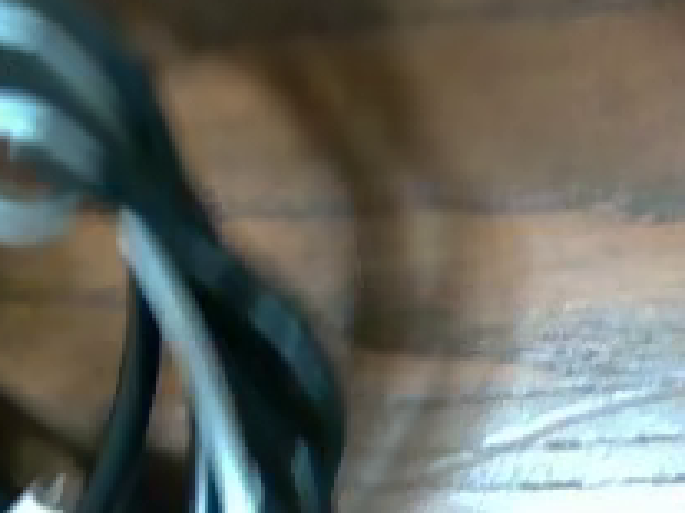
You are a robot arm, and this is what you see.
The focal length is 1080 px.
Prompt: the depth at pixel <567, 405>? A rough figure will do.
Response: About 143 mm from the camera.

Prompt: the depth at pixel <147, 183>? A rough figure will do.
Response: About 135 mm from the camera.

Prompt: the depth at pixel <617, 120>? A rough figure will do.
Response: About 134 mm from the camera.

